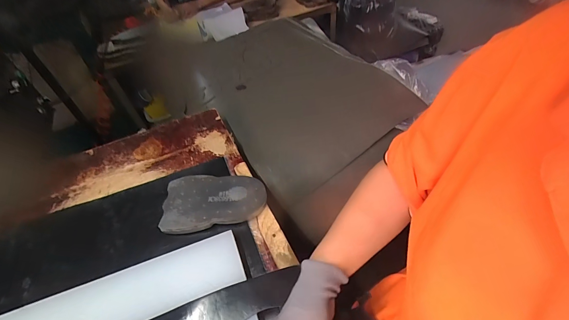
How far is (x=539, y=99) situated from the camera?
19.0cm

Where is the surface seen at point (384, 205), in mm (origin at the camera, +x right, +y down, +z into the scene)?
(134, 61, 387)

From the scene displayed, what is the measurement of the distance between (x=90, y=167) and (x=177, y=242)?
0.312 meters

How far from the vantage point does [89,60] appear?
4.582ft

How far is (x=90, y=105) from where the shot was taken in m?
1.472

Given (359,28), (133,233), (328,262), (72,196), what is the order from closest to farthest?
(328,262) → (133,233) → (72,196) → (359,28)

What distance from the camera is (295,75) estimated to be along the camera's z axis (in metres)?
0.956

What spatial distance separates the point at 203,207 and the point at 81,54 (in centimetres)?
126.7

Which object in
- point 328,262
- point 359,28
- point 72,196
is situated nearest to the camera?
point 328,262

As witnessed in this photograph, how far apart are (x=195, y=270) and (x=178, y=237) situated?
0.322ft

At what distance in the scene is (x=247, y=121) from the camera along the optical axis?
0.989 m

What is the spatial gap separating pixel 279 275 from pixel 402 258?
0.244m

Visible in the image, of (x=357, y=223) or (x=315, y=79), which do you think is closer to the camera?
(x=357, y=223)

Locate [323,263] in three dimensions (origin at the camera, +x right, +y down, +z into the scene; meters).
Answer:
(0.046, 0.121, 0.338)

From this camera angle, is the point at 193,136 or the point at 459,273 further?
the point at 193,136

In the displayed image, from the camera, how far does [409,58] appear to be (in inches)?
80.46

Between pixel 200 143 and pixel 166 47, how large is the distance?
94.5 centimetres

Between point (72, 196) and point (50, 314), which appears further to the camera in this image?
point (72, 196)

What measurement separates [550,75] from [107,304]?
22.00 inches

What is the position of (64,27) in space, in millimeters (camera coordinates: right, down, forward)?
(-929, -560, 1219)

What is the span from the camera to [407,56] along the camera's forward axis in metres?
2.020

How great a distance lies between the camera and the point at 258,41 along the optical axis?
1.050 m

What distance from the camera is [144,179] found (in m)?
0.619
